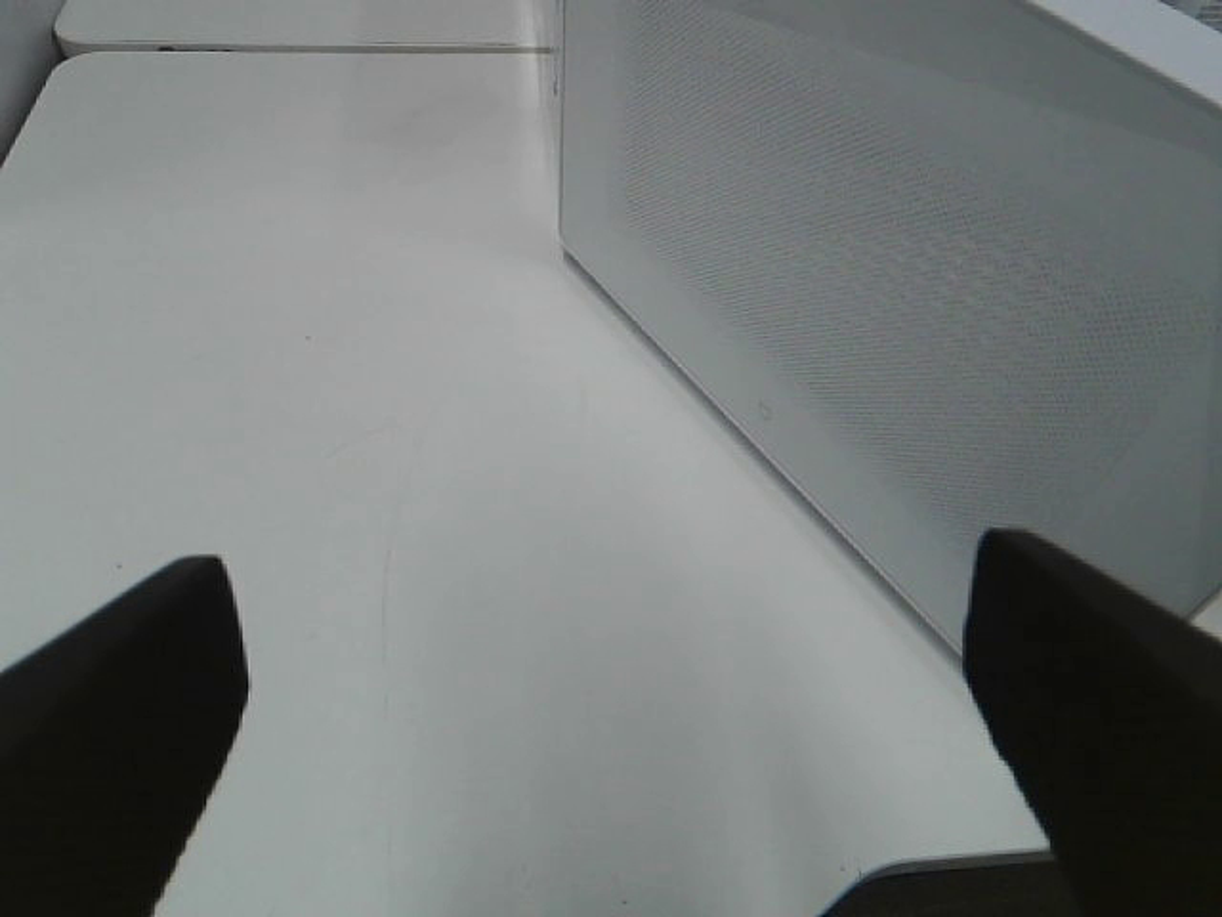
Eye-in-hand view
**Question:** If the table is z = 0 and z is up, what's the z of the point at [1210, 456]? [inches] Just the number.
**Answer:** 6.4

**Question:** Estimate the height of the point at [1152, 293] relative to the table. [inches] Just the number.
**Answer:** 7.6

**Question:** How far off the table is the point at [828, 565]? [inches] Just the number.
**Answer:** 0.0

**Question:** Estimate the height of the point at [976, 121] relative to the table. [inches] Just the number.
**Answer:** 8.2

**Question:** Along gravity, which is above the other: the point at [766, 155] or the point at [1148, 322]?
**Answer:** point at [1148, 322]

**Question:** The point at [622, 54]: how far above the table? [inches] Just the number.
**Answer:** 5.7

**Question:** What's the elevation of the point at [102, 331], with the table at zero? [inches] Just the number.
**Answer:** 0.0

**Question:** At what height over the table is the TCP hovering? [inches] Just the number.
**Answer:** 9.6

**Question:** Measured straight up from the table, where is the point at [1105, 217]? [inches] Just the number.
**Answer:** 8.0

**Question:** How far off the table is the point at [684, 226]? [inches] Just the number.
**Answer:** 3.5

